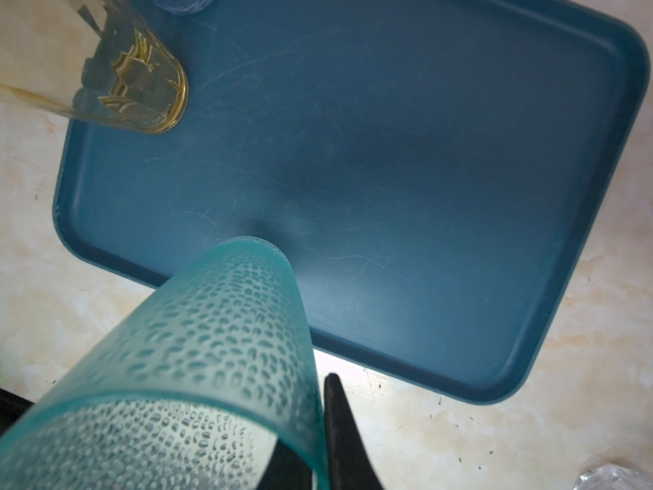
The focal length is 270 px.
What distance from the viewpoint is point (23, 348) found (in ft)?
0.77

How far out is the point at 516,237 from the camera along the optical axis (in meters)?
0.21

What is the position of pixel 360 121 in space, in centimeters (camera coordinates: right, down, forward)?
(2.5, -8.5, 19.9)

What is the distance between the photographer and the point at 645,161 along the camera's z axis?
206mm

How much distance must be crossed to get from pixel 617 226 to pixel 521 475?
0.20 meters

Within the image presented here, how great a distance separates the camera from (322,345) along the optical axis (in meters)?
0.22

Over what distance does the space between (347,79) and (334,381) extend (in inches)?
7.32

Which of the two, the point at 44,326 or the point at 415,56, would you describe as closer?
the point at 415,56

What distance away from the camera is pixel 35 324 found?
0.23m

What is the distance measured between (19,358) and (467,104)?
0.41 meters

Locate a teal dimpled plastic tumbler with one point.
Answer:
[199,339]

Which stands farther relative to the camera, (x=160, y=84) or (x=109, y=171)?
(x=109, y=171)

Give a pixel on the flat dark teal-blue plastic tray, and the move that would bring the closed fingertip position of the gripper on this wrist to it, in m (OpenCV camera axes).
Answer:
(403, 170), offset (0.061, -0.099, 0.107)

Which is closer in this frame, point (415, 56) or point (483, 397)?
point (415, 56)

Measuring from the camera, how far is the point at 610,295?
0.718ft

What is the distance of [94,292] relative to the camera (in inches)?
8.87

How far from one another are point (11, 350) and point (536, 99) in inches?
18.20

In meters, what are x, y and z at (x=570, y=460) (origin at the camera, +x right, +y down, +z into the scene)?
(0.198, 0.163, 0.238)

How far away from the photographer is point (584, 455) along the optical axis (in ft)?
0.78
